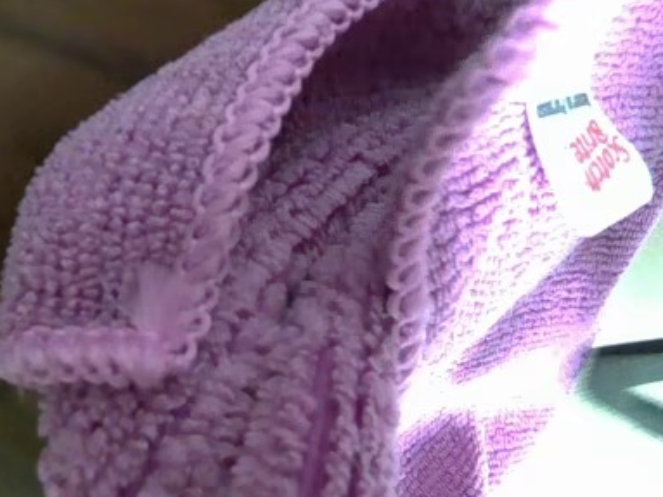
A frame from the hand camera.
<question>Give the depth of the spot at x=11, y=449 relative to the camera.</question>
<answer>7.0 cm</answer>
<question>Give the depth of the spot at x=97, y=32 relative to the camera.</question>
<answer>6.3 cm</answer>
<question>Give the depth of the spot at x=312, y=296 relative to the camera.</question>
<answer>6.1 cm</answer>
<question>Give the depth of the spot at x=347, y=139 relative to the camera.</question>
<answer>7.1 cm</answer>
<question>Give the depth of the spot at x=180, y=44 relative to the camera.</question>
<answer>7.2 cm</answer>
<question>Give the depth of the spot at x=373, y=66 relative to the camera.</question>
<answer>7.5 cm</answer>
